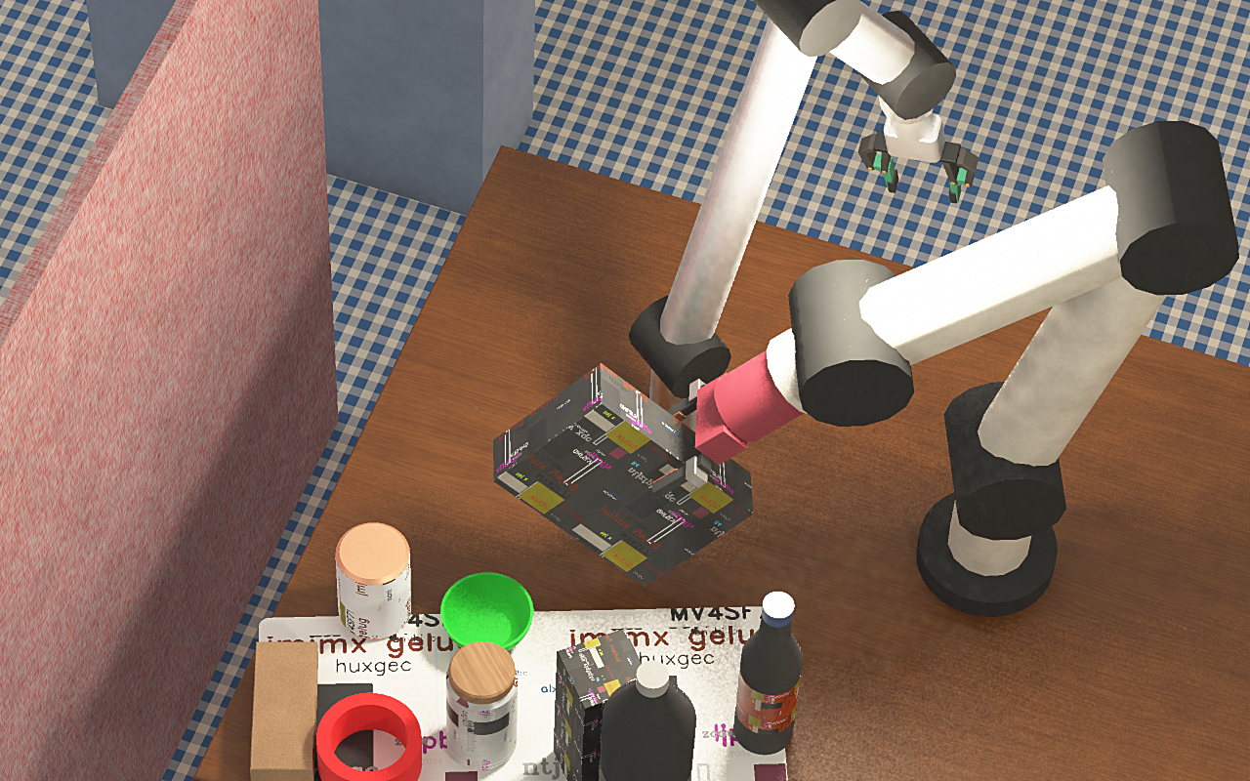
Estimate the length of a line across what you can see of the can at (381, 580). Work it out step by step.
Actual span ≈ 7.3 cm
Endpoints: (337, 582), (410, 579)
Span in pixels = √((410 - 337)² + (582 - 579)²) = 73 px
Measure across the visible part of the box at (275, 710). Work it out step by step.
Actual span ≈ 6.2 cm
Endpoints: (253, 710), (315, 712)
Span in pixels = √((315 - 253)² + (712 - 710)²) = 62 px
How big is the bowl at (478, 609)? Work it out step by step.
Actual span ≈ 9.2 cm
Endpoints: (442, 606), (532, 614)
Span in pixels = √((532 - 442)² + (614 - 606)²) = 90 px
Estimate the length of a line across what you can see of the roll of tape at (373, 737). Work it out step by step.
Actual span ≈ 10.2 cm
Endpoints: (316, 737), (421, 737)
Span in pixels = 421 - 316 = 105 px
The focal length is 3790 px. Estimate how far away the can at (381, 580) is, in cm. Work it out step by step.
Depth = focal length · actual span / span in pixels = 3790 · 7.3 / 73 = 379.0 cm
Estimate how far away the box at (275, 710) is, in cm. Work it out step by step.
Depth = focal length · actual span / span in pixels = 3790 · 6.2 / 62 = 379.0 cm
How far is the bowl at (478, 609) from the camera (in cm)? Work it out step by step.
Depth = focal length · actual span / span in pixels = 3790 · 9.2 / 90 = 387.4 cm
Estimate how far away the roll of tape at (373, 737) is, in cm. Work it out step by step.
Depth = focal length · actual span / span in pixels = 3790 · 10.2 / 105 = 368.2 cm
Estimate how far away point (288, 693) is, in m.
3.765
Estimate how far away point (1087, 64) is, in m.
5.197
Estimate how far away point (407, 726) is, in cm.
372.9
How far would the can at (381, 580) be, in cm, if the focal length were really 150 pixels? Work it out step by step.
Depth = focal length · actual span / span in pixels = 150 · 7.3 / 73 = 15.0 cm
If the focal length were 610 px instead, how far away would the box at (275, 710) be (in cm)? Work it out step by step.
Depth = focal length · actual span / span in pixels = 610 · 6.2 / 62 = 61.0 cm
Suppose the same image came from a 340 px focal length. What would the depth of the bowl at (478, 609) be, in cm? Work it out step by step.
Depth = focal length · actual span / span in pixels = 340 · 9.2 / 90 = 34.8 cm
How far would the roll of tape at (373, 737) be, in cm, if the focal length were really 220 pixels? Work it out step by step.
Depth = focal length · actual span / span in pixels = 220 · 10.2 / 105 = 21.4 cm
